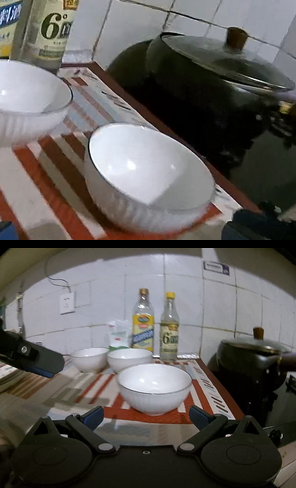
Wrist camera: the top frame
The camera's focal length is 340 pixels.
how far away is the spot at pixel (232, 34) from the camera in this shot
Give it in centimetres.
56.4 cm

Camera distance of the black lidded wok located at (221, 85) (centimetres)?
48.7 cm

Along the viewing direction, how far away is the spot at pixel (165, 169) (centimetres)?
33.1 cm

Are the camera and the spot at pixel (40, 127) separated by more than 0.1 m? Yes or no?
Yes

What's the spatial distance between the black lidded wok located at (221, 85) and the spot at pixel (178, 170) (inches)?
8.0 in

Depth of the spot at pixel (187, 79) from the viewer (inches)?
20.0 in

